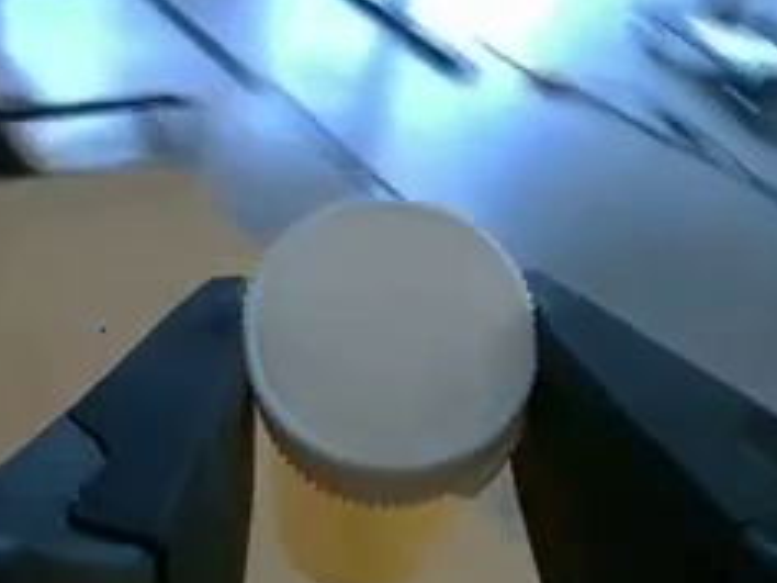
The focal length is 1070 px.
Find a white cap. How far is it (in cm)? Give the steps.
Position in the image: (383, 304)
Edges: (390, 202), (390, 502)
Apparent size = 502 - 202 = 300 px
Real size: about 2.6 cm
Depth = focal length * real size / apparent size = 1070 * 2.6 / 300 = 9.3 cm
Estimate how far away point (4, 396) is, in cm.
54.3
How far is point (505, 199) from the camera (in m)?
2.518
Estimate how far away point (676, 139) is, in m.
2.995
